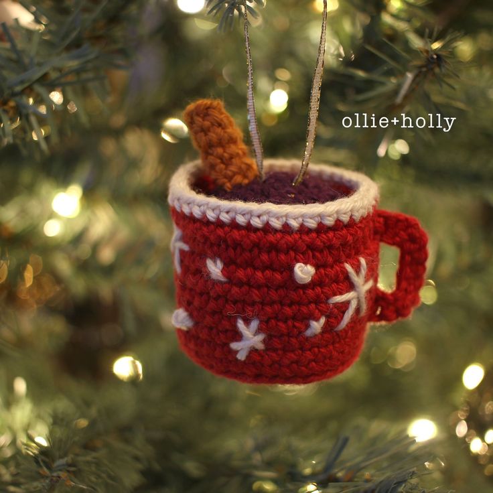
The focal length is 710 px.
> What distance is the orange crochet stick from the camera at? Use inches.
8.5 inches
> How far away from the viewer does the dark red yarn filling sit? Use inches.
8.4 inches
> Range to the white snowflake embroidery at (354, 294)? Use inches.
8.2 inches
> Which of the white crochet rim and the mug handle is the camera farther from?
The mug handle
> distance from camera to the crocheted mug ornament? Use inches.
7.9 inches
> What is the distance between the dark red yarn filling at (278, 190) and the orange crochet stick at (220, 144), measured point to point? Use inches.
0.9 inches
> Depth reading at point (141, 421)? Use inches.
10.4 inches
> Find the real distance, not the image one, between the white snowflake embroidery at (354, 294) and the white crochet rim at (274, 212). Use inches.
1.4 inches
